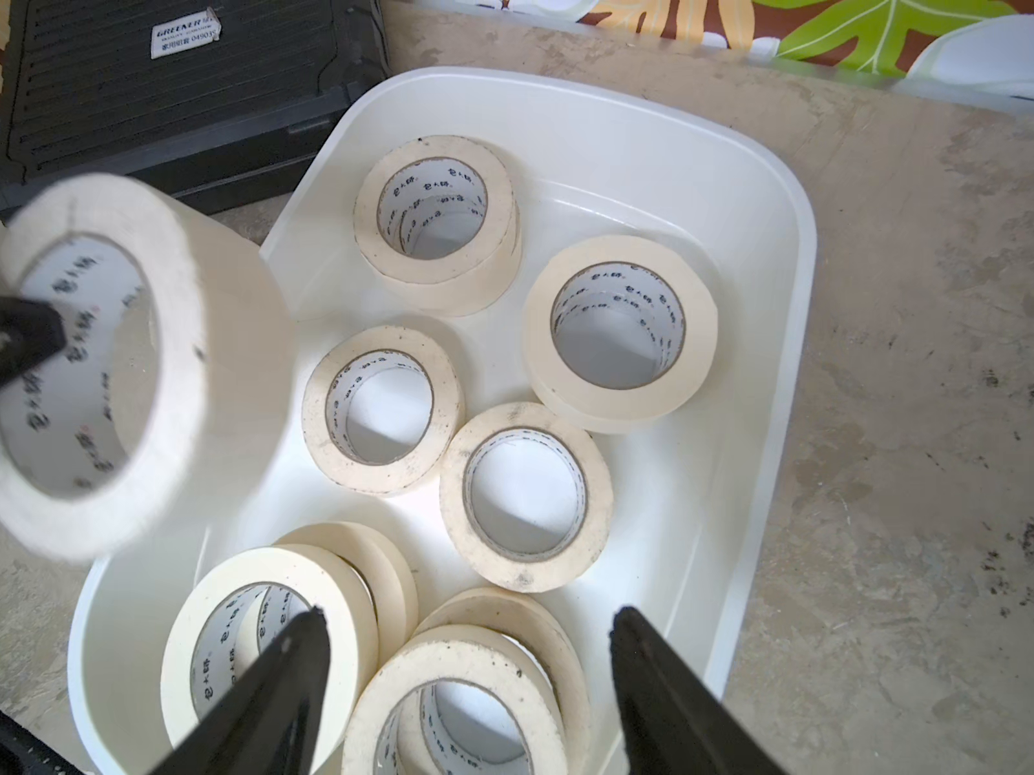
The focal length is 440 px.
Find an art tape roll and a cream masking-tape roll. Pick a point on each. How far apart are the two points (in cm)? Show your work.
Art tape roll: pixel (609, 281), depth ≈ 29.8 cm
Cream masking-tape roll: pixel (101, 240), depth ≈ 13.9 cm
Difference across the image ≈ 21.8 cm
Depth difference = 29.8 - 13.9 = 15.9 cm
Straight-line distance = sqrt(difference across the image^2 + depth difference^2) = sqrt(21.8^2 + 15.9^2) = 27.0 cm
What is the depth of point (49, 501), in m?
0.139
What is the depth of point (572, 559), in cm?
26.8
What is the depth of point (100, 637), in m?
0.249
